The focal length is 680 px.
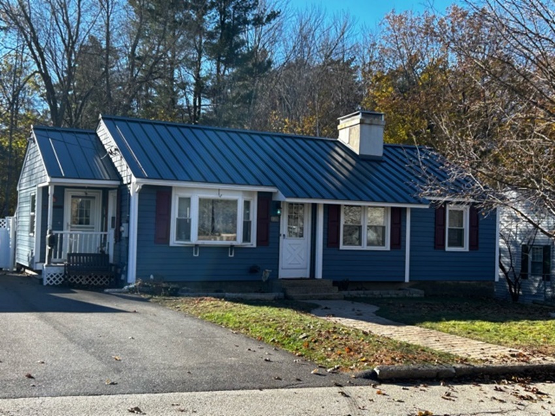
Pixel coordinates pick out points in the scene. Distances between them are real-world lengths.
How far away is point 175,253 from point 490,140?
7939mm

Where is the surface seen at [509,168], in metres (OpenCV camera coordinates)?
(4.11, -0.71, 11.98)

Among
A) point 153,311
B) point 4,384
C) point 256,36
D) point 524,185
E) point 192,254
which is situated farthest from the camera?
point 256,36

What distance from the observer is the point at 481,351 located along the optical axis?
10578 mm

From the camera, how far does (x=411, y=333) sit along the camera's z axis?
12156 mm

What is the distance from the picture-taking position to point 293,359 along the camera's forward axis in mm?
9336

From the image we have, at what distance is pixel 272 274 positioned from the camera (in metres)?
18.1

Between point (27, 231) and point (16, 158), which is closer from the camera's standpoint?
point (27, 231)

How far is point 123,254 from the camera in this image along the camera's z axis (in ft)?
56.3

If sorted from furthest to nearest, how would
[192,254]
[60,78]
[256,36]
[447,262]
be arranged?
[256,36], [60,78], [447,262], [192,254]

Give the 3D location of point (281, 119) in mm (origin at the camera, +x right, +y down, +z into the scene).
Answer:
(228, -4775, 36406)

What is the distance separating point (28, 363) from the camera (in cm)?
816

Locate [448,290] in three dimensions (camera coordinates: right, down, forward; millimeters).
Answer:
(5123, 2488, 20312)

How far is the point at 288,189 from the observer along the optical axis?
1781 centimetres

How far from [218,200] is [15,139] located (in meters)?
21.7

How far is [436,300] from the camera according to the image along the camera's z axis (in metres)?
18.5

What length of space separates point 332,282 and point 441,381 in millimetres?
9603

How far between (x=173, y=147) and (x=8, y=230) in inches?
321

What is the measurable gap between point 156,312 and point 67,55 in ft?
73.7

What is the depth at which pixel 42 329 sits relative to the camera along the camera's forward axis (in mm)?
10492

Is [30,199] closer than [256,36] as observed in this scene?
Yes

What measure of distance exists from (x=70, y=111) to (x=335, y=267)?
19.8 m

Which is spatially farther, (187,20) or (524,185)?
(187,20)
